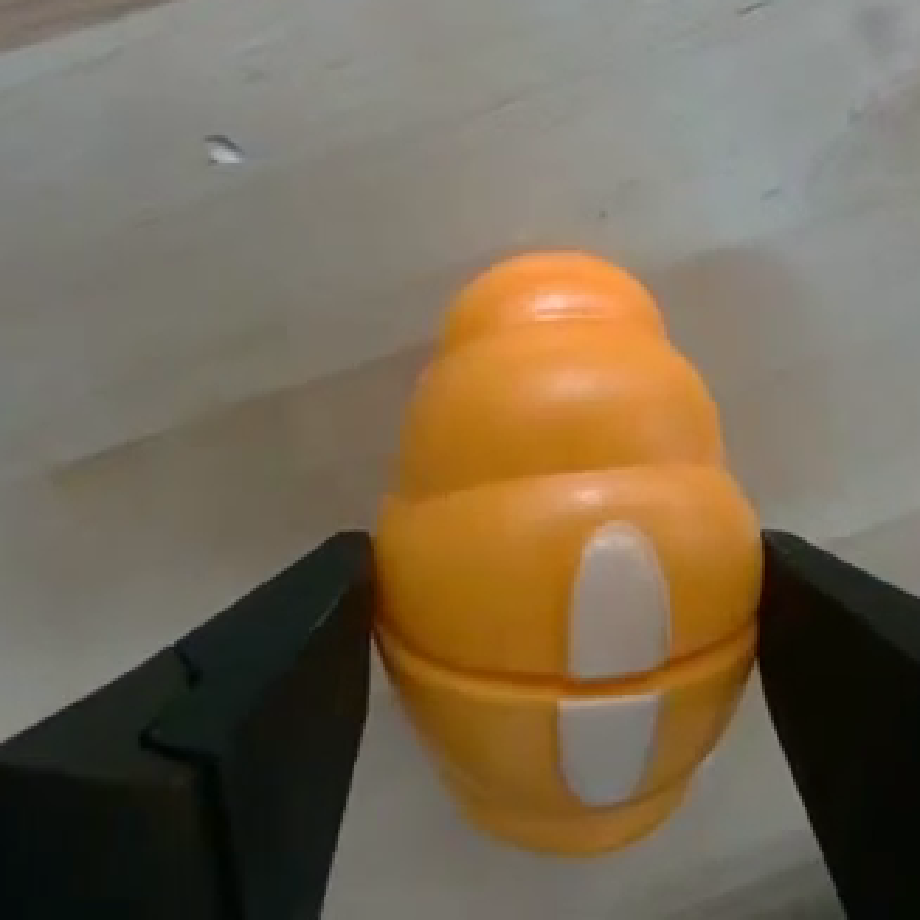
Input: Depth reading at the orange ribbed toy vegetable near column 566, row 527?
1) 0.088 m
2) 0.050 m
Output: 1
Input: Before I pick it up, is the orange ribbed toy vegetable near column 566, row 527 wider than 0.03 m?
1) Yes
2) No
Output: 1
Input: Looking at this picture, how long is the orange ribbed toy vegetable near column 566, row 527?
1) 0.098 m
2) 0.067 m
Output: 2
